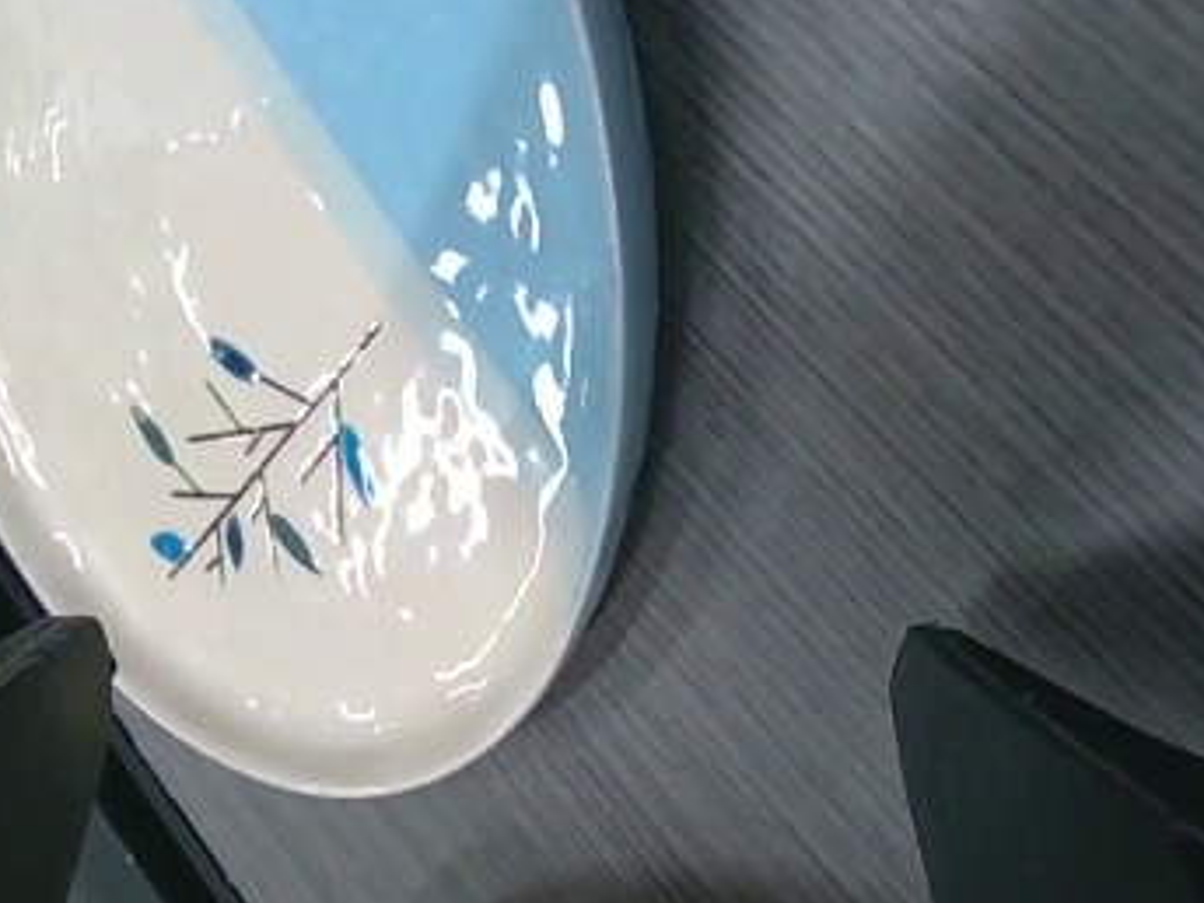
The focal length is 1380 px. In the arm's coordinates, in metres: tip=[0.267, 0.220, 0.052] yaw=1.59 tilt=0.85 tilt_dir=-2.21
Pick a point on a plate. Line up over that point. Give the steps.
Plate: pixel (229, 54)
Where the gripper would land: (709, 540)
Gap right in the picture ≈ -0.082 m
Gap up in the picture ≈ 0.056 m
Picture right, in the arm's axes = (cos(yaw), sin(yaw)) = (cos(1.59), sin(1.59)) = (-0.019, 1.000)
Picture up, in the arm's axes = (-sin(yaw), cos(yaw)) = (-1.000, -0.019)
Move = gap right × picture right + gap up × picture up = -0.082 × (-0.019, 1.000) + 0.056 × (-1.000, -0.019) = (-0.054, -0.083) m
Goal = tip + move = (0.267, 0.220) + (-0.054, -0.083) = (0.213, 0.137) m
Length of the move = √((-0.054)² + (-0.083)²) = 0.099 m
Lined up before moving (within 0.02 m)? 0.099 ≥ 0.02, so no
